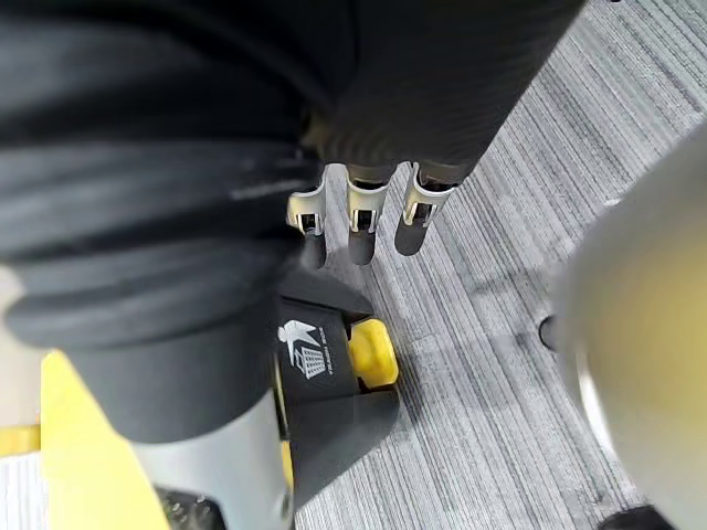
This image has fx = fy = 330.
Find the depth of the point at (677,159). (Unit: cm) Answer: 16.3 cm
Q: distance between the point at (577,211) and the point at (696,349) (cm)? Answer: 43.9 cm
how far is it the point at (403,393) to the point at (677,159)
(Unit: cm) Answer: 50.5 cm
